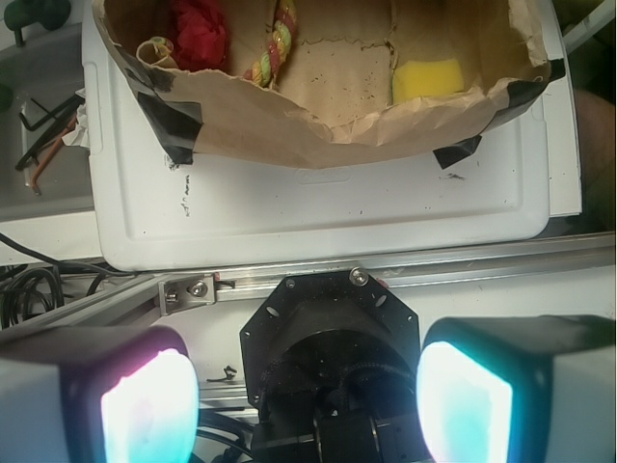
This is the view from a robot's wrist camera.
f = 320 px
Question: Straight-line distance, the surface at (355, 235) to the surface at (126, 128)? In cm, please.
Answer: approximately 21.9 centimeters

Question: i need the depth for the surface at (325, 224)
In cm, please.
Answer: approximately 27.0 centimeters

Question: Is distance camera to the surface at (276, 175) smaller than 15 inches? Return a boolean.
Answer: true

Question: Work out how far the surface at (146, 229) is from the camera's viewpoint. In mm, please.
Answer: approximately 271 millimeters

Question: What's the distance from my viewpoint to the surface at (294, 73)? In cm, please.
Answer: approximately 25.7 centimeters

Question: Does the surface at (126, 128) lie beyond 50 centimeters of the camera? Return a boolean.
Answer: false

